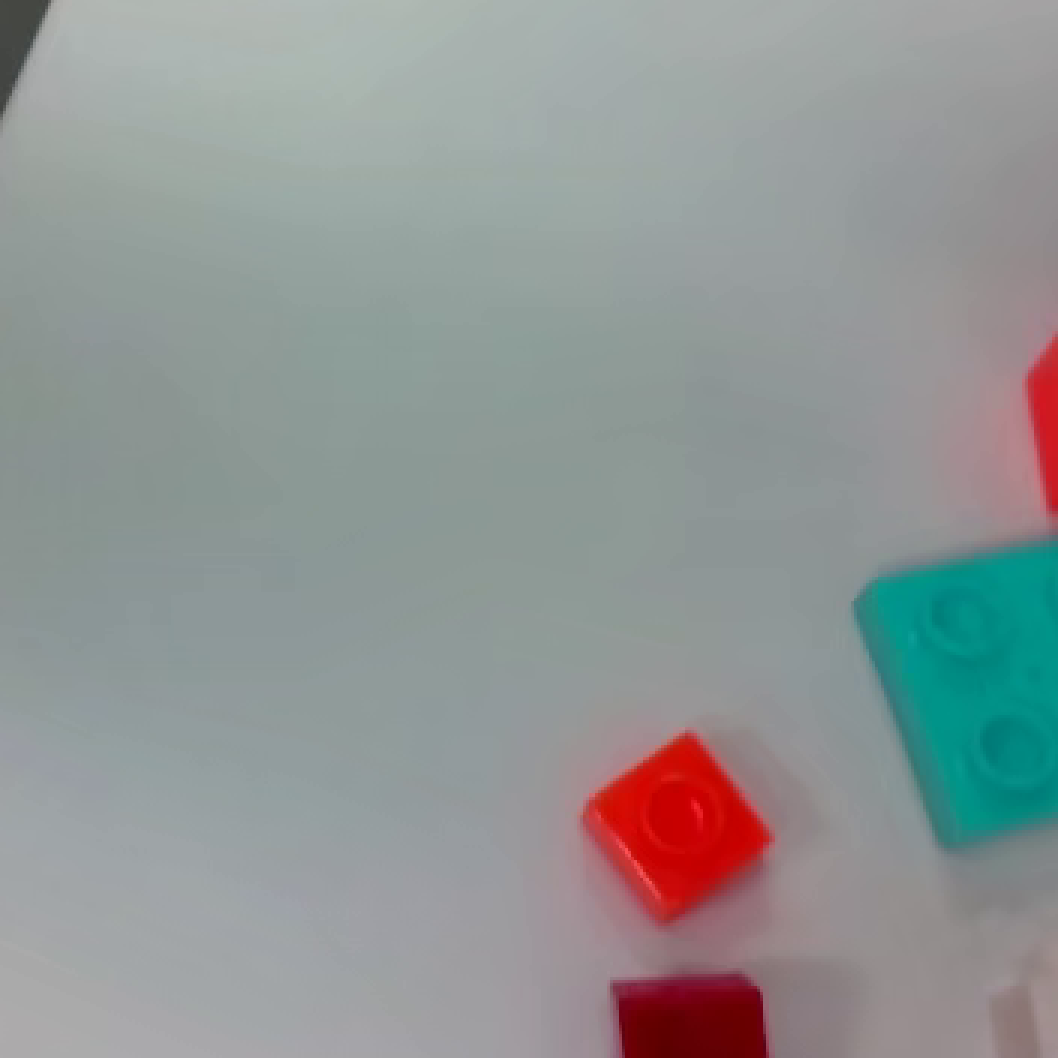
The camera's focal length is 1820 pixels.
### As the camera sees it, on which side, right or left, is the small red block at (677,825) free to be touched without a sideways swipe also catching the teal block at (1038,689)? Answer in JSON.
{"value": "left"}

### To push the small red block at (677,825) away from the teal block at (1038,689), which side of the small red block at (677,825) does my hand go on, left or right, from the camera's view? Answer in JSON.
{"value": "right"}

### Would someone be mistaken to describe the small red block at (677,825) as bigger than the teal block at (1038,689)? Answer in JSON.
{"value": "yes"}

